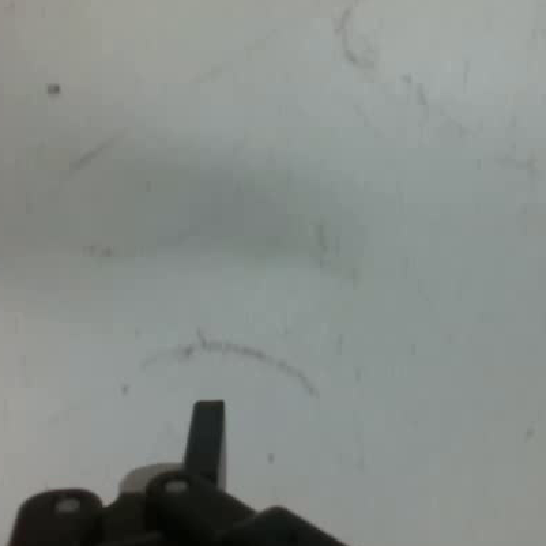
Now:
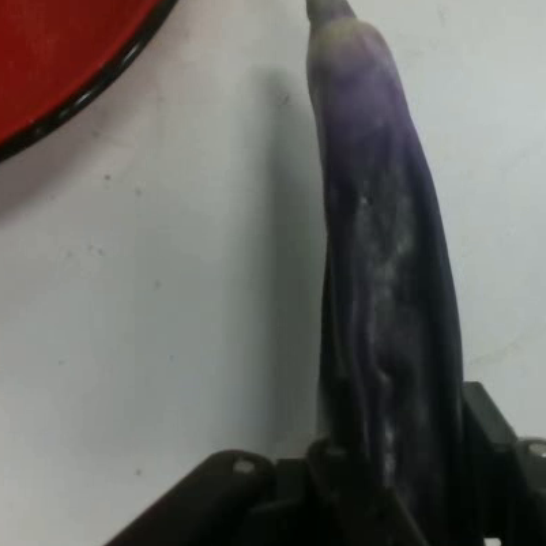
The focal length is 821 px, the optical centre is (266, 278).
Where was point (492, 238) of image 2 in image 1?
[178, 148]
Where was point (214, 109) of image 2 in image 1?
out of view
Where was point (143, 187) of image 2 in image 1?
out of view
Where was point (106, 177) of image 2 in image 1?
out of view
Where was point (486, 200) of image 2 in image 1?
[176, 116]
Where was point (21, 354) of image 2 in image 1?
out of view
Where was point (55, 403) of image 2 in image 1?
out of view
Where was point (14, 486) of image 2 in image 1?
out of view
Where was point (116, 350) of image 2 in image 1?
out of view
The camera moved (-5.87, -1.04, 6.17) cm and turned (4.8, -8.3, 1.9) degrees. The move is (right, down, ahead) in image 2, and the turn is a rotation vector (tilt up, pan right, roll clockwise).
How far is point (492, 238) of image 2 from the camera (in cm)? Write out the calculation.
In image 1: (178, 148)
Lens distortion: small
Without the rotation = (178, 148) rotated by (-4.8, 8.3, -1.9) degrees = (295, 219)
Parallax in x = 295 − 492 = -197 px
Pixels from centre = 295 − 266 = 29 px
Depth = (focal length × move right − pixels from centre × move ahead) / parallax = (821 × (-5.87) − 29 × 6.17) / (-197) = (-4819.27 − 178.93) / (-197) = -4998.2 / (-197) = 25.4 cm
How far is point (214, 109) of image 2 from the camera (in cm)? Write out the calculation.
In image 1: out of view, so can't triangulate
Depth by eye ≈ 26.5 cm
